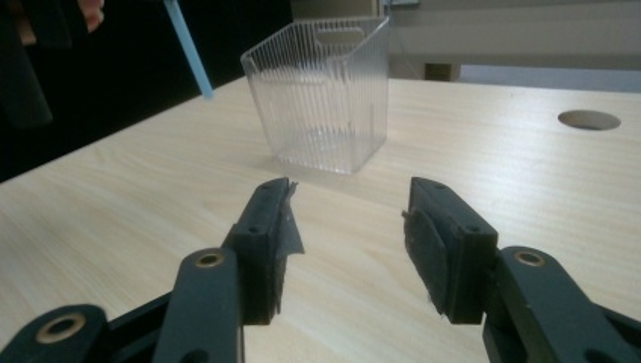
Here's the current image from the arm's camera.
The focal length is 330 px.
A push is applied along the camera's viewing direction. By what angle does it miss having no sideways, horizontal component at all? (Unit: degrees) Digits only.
56
